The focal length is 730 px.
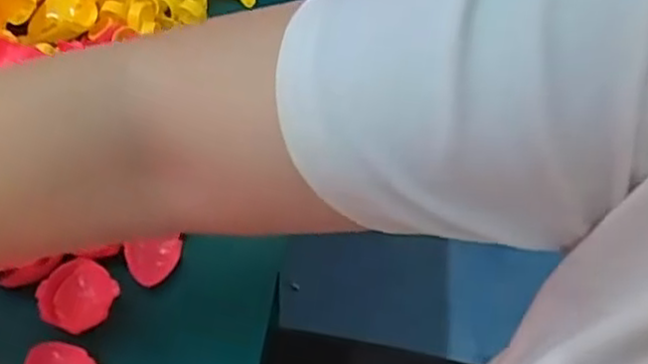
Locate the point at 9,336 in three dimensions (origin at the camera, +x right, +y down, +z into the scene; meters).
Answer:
(-0.192, 0.094, 0.435)

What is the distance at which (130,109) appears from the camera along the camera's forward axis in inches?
10.73

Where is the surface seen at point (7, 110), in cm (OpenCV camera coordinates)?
(-12.0, -2.7, 26.5)

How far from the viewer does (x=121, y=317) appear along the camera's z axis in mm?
421

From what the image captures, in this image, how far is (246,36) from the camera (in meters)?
0.283

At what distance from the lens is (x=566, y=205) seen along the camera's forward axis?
9.64 inches

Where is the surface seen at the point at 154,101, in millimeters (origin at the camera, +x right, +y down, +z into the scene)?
(-65, -31, 273)

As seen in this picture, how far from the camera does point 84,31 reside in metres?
0.591

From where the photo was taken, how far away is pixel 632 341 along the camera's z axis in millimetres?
218

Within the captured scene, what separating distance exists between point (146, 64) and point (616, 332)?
0.597 ft

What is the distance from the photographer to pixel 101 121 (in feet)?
0.894

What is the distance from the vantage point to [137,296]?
430 millimetres

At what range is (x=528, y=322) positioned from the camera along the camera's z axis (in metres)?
0.305
